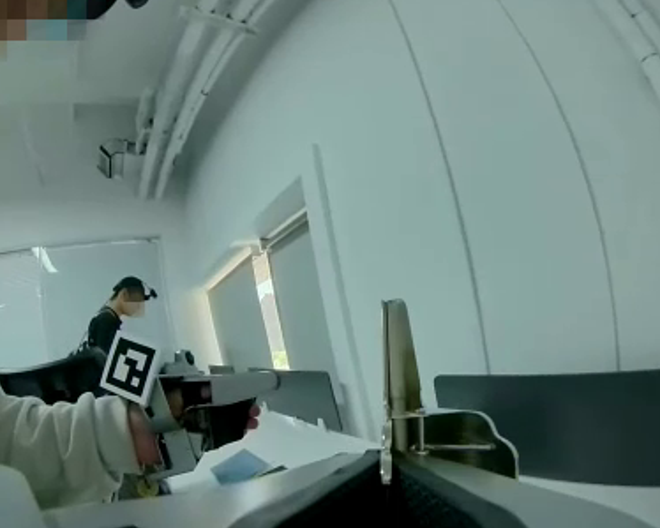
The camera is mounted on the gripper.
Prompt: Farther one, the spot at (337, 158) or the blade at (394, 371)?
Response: The spot at (337, 158)

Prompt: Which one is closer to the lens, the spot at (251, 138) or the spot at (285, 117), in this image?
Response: The spot at (285, 117)

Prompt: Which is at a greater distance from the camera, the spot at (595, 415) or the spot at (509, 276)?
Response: The spot at (509, 276)

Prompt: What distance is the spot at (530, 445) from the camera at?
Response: 0.355 metres

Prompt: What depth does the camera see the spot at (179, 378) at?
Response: 0.261 metres

